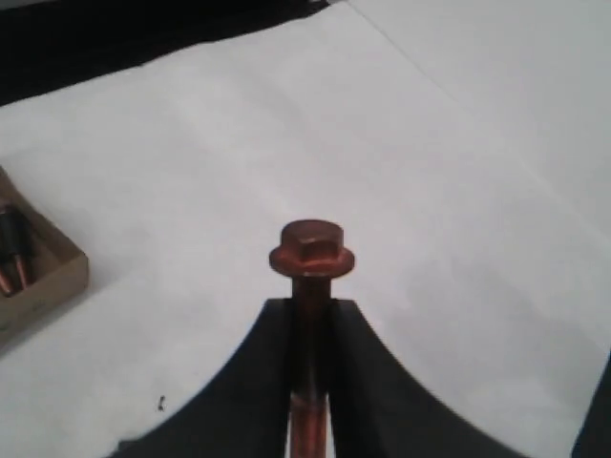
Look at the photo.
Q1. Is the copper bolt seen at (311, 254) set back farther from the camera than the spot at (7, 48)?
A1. no

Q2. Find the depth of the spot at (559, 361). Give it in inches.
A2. 18.8 in

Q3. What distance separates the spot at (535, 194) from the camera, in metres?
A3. 0.596 m

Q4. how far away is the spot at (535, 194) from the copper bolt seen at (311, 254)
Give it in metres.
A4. 0.571 m

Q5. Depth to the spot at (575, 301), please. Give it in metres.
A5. 0.527 m

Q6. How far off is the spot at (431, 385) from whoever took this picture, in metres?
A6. 0.408 m

